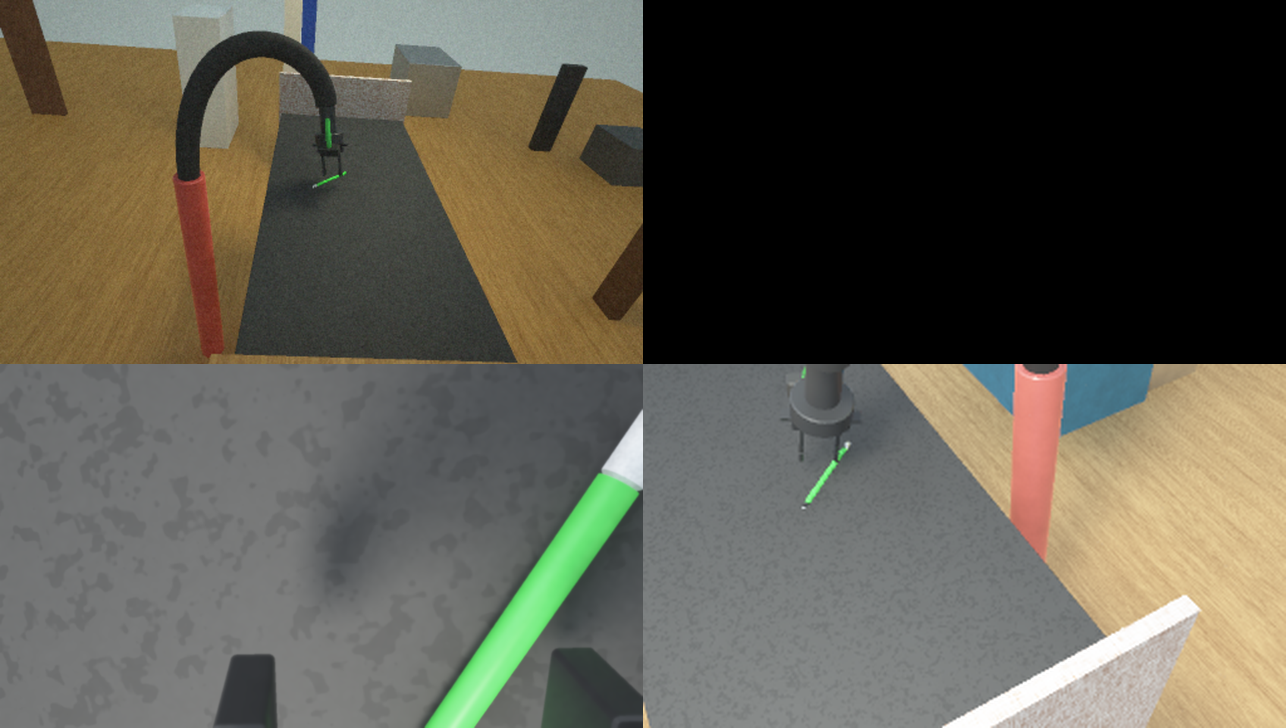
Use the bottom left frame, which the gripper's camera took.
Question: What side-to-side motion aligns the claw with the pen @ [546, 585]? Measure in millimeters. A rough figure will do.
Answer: The horizontal offset in the image from the tool tip to the pen @ [546, 585] is 29 mm right.

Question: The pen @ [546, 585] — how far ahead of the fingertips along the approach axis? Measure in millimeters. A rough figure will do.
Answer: In the pointing direction, the distance still to close between the jaws and the pen @ [546, 585] is 18 mm.

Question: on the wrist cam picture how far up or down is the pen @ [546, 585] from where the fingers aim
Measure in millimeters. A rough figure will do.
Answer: Seen from the wrist camera, the pen @ [546, 585] sits off the gripper axis vertically, at 13 mm up.

